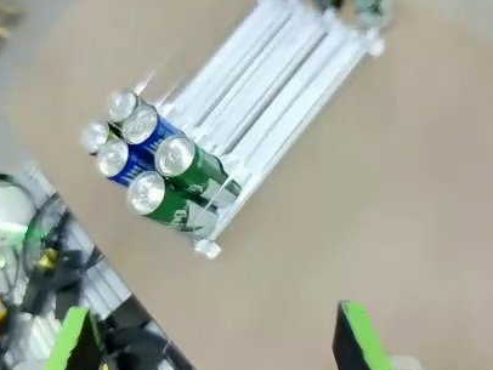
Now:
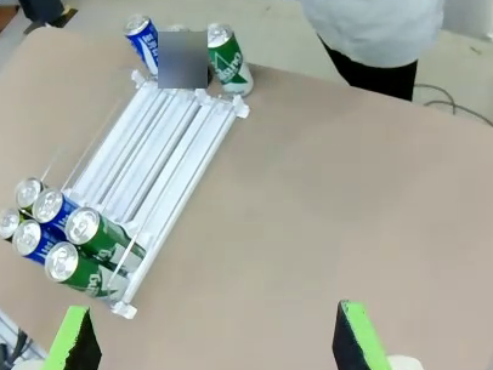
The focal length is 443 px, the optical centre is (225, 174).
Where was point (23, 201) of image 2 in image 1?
[115, 115]
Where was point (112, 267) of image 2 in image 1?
[202, 202]
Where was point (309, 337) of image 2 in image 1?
[399, 324]
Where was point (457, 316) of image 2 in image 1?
out of view
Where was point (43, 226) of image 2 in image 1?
[131, 147]
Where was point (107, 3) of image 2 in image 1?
out of view
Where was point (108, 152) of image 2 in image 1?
[217, 68]
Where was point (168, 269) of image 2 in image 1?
[263, 213]
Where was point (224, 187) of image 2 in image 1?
[341, 131]
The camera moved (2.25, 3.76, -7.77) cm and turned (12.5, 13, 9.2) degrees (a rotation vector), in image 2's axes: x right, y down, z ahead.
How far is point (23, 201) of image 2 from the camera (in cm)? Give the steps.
Match in image 1: (115, 115)
Lens distortion: too large to triangulate
Depth ≈ 61.2 cm
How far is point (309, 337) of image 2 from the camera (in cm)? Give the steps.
Match in image 1: (399, 324)
Lens distortion: too large to triangulate
Depth ≈ 52.7 cm
